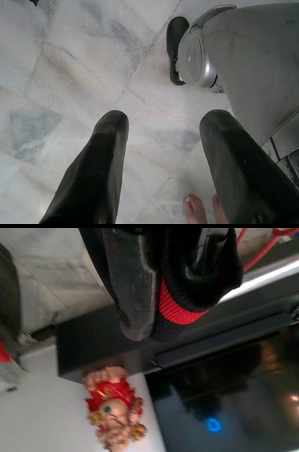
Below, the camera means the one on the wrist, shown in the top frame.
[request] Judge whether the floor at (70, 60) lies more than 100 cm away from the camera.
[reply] No
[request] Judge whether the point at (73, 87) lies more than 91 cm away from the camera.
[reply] No
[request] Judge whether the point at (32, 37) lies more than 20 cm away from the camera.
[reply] Yes
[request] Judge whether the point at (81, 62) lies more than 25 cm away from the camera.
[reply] Yes
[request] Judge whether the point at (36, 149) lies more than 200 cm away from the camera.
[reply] No
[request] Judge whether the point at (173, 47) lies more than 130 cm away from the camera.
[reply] No
